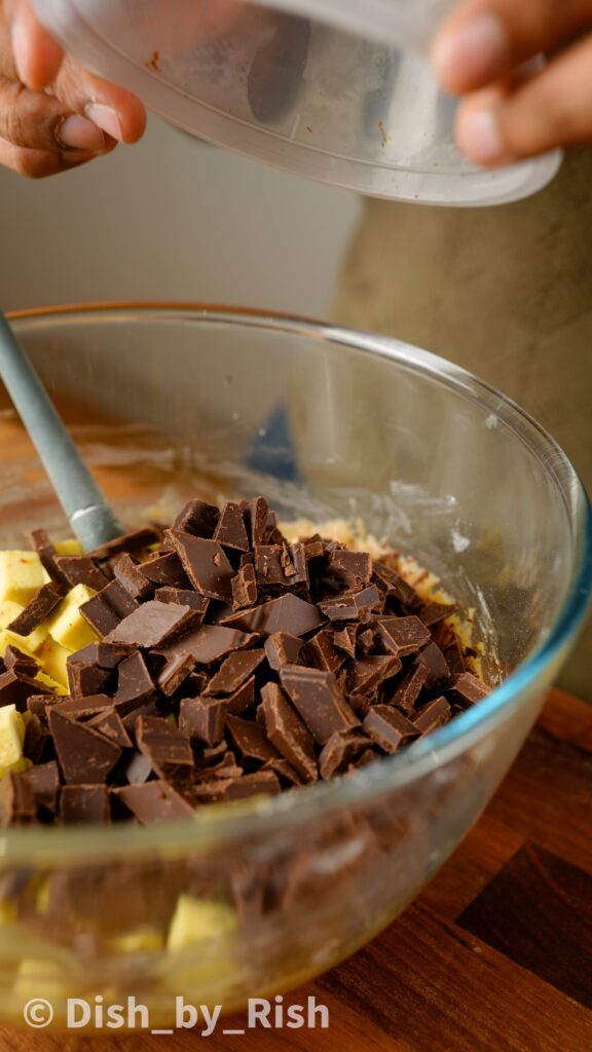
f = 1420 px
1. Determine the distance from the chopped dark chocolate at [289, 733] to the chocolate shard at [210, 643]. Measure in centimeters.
4.5 cm
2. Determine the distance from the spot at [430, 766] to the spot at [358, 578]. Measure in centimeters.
13.1 cm
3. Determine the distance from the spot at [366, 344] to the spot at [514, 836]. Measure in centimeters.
17.6 cm
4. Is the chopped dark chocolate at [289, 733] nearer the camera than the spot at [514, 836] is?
yes
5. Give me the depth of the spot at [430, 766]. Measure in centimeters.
32.1 cm
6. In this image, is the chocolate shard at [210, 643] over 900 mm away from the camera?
no
